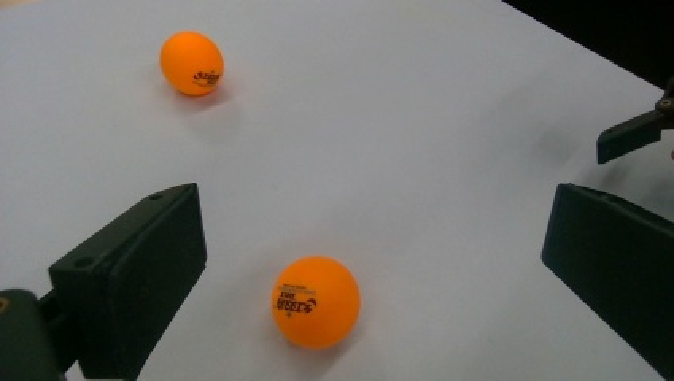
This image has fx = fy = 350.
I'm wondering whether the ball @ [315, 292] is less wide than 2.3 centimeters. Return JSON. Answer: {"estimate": false}
